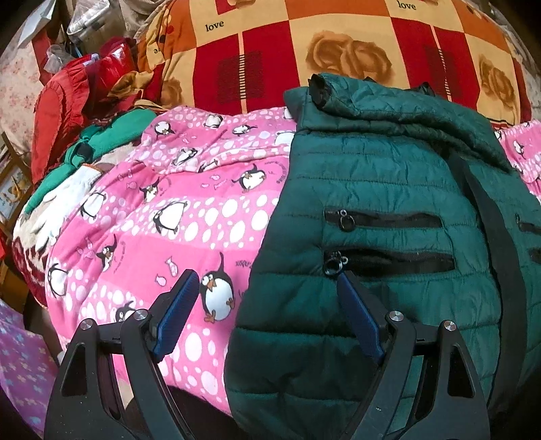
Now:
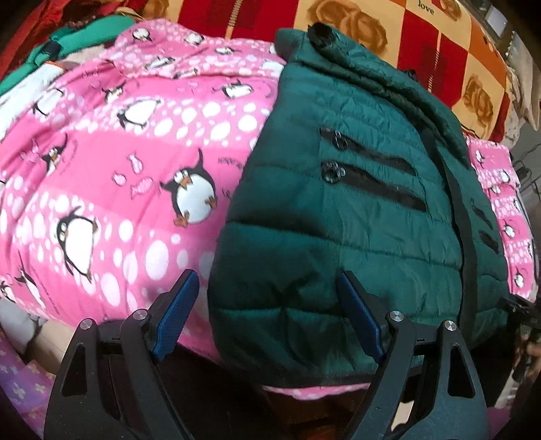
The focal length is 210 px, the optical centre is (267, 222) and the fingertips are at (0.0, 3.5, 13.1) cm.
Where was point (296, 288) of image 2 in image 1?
[290, 378]
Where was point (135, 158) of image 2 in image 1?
[172, 262]
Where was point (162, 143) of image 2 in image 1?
[191, 247]
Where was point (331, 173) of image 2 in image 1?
[333, 264]
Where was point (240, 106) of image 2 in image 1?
[254, 200]
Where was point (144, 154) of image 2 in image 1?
[178, 259]
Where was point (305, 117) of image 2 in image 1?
[308, 204]
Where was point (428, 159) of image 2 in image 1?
[456, 194]
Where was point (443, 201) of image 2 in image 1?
[476, 244]
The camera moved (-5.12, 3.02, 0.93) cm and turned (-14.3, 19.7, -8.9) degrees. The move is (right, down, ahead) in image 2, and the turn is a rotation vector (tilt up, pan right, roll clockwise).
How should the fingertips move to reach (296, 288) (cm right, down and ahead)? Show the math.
Match in image 1: (290, 378)
Lens distortion: large, but it has little effect on this depth
With the camera's turn undone = (290, 378) rotated by (14.3, -19.7, 8.9) degrees = (200, 308)
Shift in x = 200 - 296 = -96 px
Pixels from centre = 200 - 267 = -67 px
Depth = (focal length * move right - pixels from centre * move ahead) / shift = (210 * (-5.12) - (-67) * 0.93) / (-96) = (-1075.2 - (-62.31)) / (-96) = -1012.89 / (-96) = 10.6 cm
Right of the camera ≈ 1.5 cm
Down from the camera ≈ 3.5 cm
From the fingertips = (right, down, depth) - fingertips = (1.5, 3.5, 10.6) - (0.0, 3.5, 13.1) = (1.5, 0.0, -2.5) cm
Between the fingers? yes
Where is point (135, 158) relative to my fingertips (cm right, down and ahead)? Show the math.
Match in image 1: (172, 262)
Lens distortion: too large to triangulate
Estimated depth ≈ 14.6 cm
Right of the camera ≈ -11.2 cm
Down from the camera ≈ -5.4 cm
From the fingertips = (right, down, depth) - fingertips = (-11.2, -5.4, 14.6) - (0.0, 3.5, 13.1) = (-11.2, -8.9, 1.5) cm
Between the fingers? no
